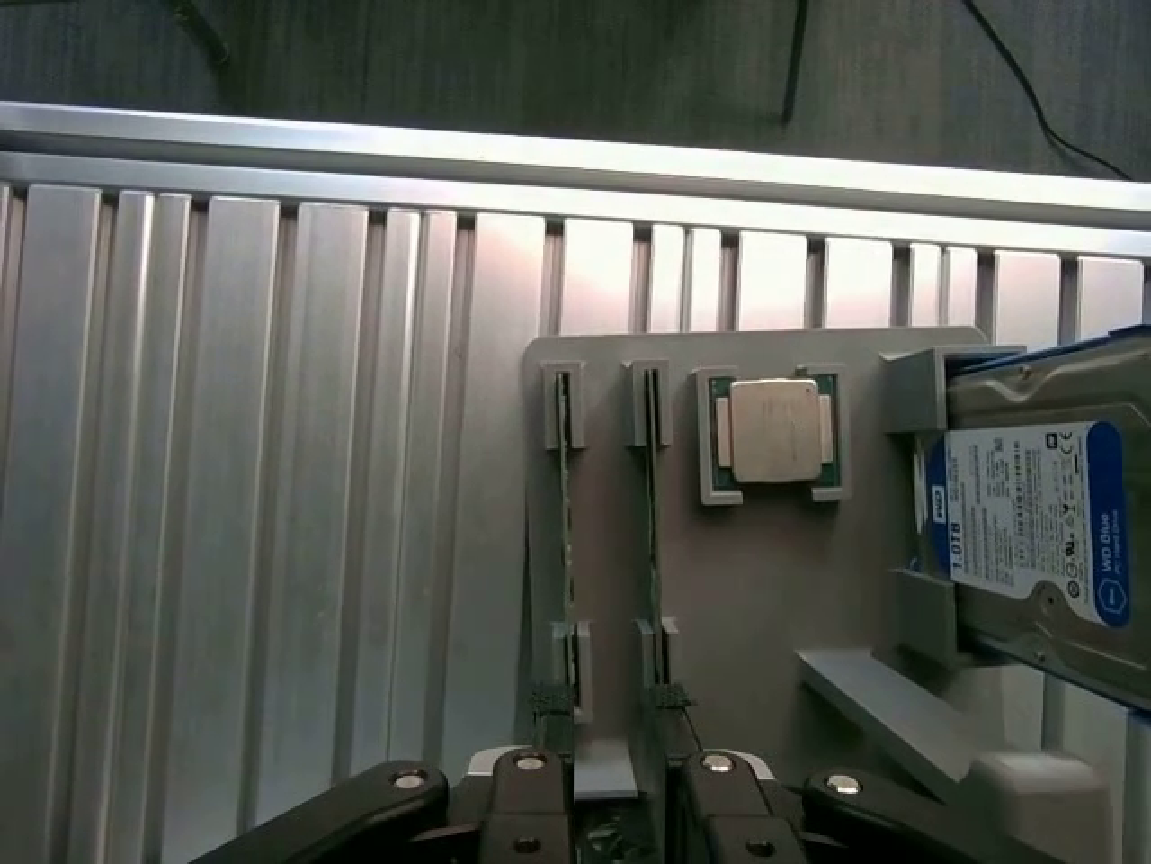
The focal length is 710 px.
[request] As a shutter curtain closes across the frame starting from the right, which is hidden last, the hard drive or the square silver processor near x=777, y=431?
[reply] the square silver processor
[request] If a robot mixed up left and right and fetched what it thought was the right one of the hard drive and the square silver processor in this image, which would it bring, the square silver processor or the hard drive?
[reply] the square silver processor
